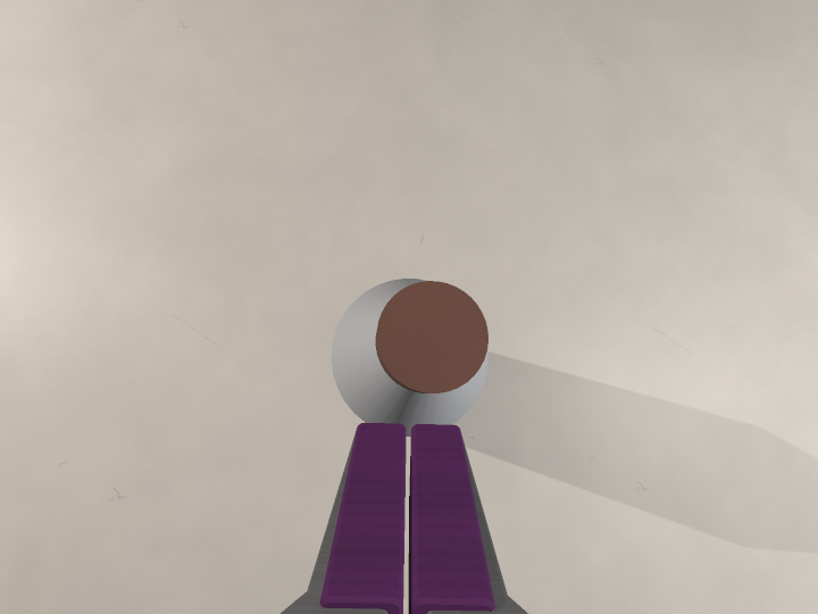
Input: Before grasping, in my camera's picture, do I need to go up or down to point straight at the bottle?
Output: Up from the camera's view.
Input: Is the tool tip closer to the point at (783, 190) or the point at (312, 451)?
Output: The point at (312, 451) is the closer one.
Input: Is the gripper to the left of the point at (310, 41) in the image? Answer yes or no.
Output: No.
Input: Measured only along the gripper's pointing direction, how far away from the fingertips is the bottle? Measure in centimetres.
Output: 2.1 cm from the fingertips.
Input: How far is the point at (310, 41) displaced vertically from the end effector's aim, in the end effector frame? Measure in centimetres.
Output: Go 16.7 cm up.
